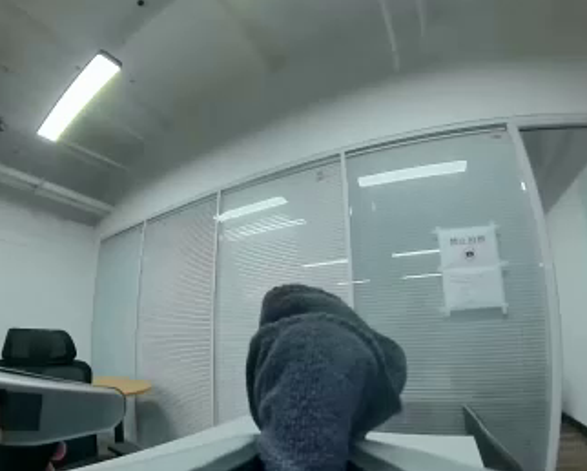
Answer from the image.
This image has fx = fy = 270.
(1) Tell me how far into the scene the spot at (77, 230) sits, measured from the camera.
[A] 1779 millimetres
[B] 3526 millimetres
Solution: B
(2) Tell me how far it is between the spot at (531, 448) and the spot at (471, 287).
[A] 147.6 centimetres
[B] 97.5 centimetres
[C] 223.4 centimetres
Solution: B
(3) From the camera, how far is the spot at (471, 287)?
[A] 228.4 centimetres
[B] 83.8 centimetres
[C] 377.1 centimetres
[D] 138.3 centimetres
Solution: D
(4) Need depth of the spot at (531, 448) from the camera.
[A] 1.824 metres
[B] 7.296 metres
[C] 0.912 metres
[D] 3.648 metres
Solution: C
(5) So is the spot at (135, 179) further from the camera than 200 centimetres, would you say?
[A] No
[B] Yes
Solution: B
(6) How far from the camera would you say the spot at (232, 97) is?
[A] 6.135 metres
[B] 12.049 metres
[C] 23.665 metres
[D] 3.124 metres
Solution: D
